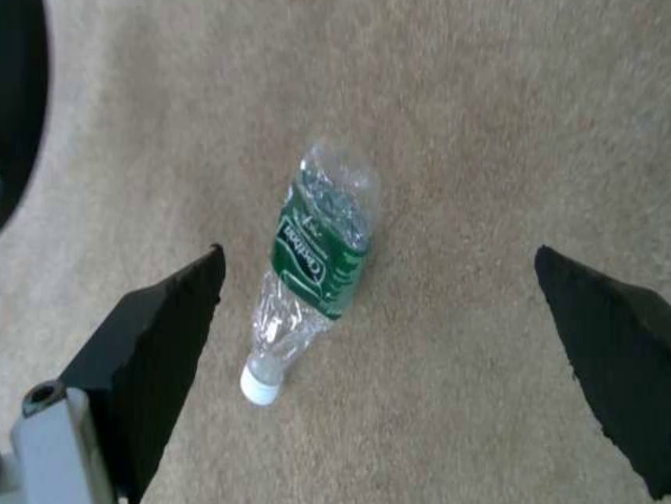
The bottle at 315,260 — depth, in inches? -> It's about 10.8 inches away.
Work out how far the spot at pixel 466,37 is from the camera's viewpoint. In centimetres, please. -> The depth is 25.1 centimetres.
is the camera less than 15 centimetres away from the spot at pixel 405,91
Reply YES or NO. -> NO.
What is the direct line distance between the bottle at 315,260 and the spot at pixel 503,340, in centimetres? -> ~13.0 centimetres
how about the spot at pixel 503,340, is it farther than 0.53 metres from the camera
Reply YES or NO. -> NO.
